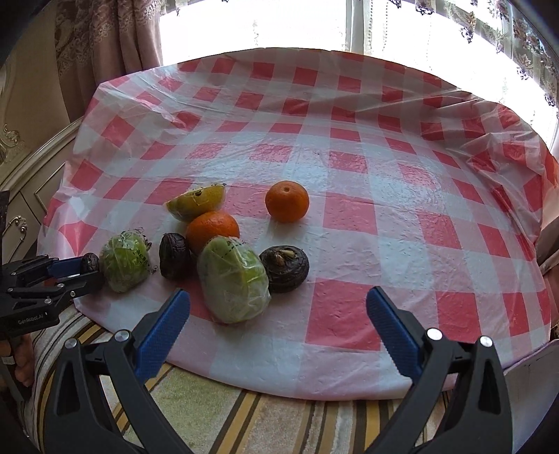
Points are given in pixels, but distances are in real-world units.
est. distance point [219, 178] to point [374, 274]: 216 mm
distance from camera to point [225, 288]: 125 mm
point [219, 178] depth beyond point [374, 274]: 102 mm
